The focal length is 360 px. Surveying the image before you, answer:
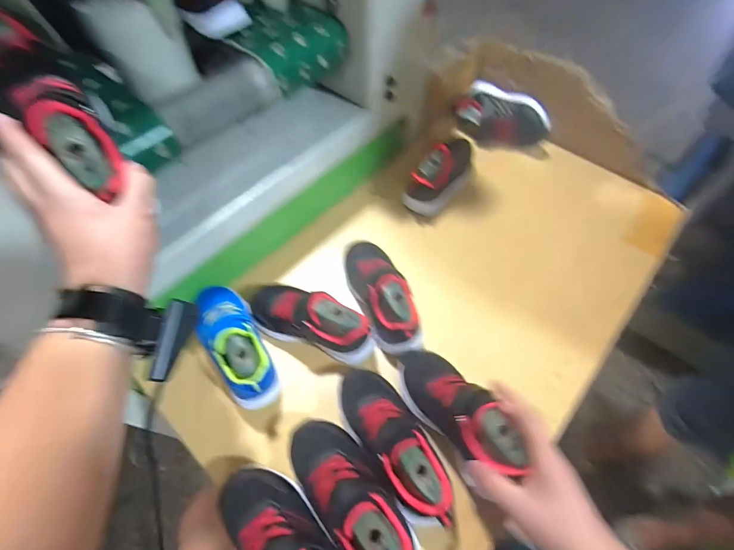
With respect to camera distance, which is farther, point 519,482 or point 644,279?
point 644,279

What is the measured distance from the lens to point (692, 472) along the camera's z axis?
1005mm

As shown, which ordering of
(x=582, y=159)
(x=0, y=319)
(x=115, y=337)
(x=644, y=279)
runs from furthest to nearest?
1. (x=582, y=159)
2. (x=644, y=279)
3. (x=0, y=319)
4. (x=115, y=337)

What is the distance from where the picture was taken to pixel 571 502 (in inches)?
12.21

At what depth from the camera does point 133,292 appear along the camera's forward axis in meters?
0.278

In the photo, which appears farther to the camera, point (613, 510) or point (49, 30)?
point (613, 510)

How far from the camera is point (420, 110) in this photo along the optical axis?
0.664 meters

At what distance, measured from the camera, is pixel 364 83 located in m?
0.537

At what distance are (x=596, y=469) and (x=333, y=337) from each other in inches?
45.62

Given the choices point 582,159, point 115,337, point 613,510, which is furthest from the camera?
point 613,510

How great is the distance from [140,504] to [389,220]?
1097 mm

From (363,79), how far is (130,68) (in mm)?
300

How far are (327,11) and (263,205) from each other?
0.282m

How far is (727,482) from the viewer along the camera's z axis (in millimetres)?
936

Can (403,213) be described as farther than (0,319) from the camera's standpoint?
Yes

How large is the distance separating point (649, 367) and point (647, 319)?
0.168m

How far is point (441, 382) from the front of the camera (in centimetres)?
41.3

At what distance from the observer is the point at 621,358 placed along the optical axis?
1.177m

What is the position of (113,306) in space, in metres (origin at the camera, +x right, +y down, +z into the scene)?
(-0.186, 0.023, 0.261)

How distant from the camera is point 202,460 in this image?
1.385 feet

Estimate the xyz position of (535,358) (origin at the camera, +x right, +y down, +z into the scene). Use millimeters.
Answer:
(240, 118, 507)

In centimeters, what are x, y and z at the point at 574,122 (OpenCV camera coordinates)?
(38.4, -28.1, 66.0)

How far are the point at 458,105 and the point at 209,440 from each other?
0.727 metres
